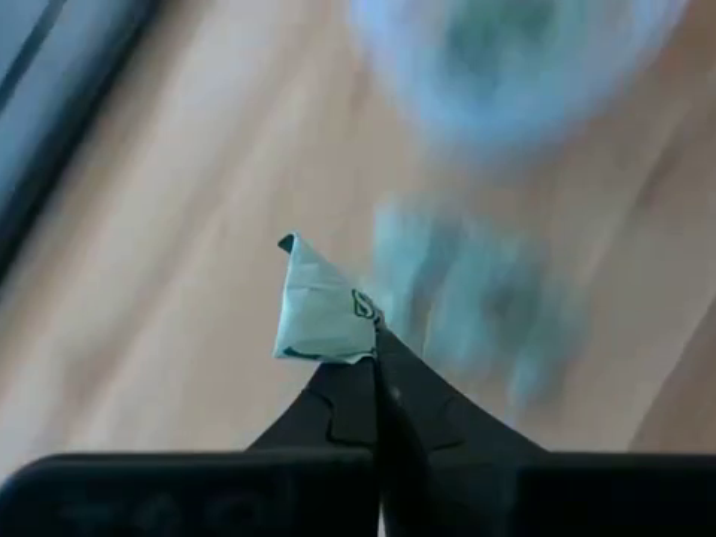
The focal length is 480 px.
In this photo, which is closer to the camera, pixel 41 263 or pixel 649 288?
pixel 649 288

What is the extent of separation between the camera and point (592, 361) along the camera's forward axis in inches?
7.88

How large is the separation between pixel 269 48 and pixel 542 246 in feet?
0.570

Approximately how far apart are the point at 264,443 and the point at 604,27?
24.0cm

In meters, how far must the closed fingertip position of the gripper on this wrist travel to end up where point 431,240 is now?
0.119

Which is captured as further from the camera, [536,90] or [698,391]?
[536,90]

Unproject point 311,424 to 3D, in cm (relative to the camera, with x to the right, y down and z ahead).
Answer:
(-0.6, 2.1, 6.4)

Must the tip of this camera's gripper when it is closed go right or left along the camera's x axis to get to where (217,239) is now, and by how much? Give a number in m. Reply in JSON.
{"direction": "left", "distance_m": 0.077}

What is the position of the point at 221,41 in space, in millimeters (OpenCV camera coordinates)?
(-77, -127, 266)

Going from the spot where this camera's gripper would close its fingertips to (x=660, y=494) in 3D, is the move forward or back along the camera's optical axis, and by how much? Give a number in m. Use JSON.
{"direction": "back", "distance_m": 0.073}

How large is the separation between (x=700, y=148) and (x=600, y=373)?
101 millimetres

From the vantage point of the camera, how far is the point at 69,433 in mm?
250

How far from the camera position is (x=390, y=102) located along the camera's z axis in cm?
23.8

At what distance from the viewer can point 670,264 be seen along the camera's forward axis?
0.200m

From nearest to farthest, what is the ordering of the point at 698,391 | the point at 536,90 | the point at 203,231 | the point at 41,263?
the point at 698,391 < the point at 536,90 < the point at 203,231 < the point at 41,263

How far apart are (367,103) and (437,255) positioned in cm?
8.5

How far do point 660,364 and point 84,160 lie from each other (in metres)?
0.308

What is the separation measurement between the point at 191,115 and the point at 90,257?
9.8 cm

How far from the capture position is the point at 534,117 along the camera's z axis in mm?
221

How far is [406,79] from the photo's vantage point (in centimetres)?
23.8

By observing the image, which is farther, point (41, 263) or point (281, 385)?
point (41, 263)

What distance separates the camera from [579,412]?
0.651ft

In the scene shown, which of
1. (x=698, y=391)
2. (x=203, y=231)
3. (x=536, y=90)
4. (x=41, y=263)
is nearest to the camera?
(x=698, y=391)

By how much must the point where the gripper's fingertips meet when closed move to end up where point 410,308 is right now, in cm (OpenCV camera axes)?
(2.0, -0.3, 10.5)

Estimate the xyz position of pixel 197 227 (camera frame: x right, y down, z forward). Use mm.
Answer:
(-85, -22, 251)

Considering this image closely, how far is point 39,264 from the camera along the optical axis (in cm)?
27.2

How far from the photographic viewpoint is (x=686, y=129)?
20.7 centimetres
